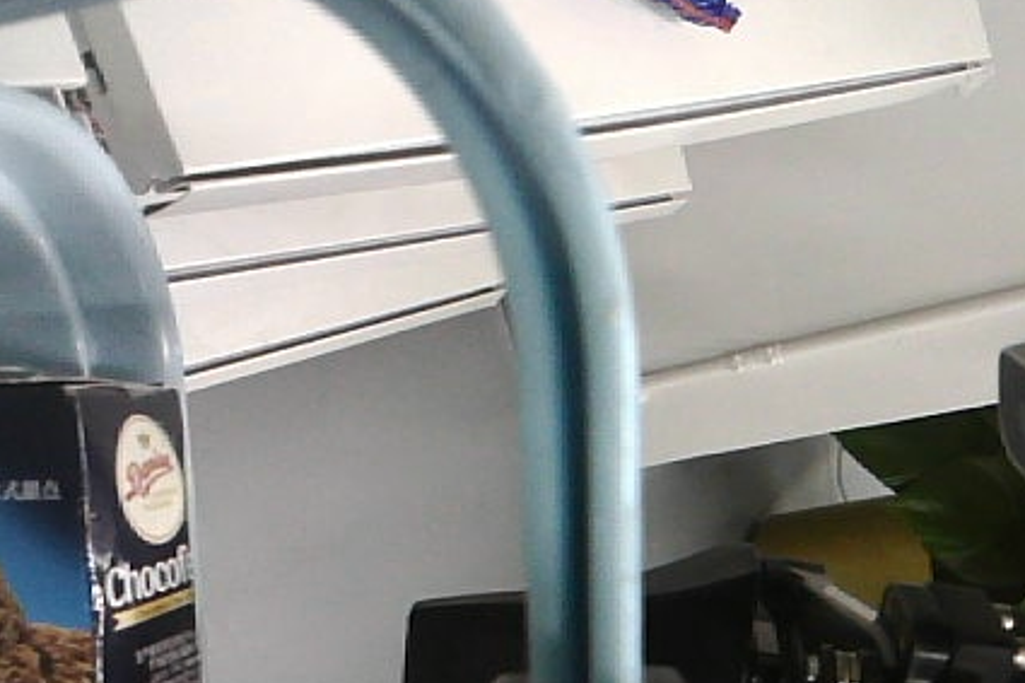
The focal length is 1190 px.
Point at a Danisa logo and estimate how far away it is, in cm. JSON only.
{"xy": [150, 486], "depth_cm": 23.1}
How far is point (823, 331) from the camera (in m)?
1.246
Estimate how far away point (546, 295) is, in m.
0.087
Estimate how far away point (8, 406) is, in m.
0.215
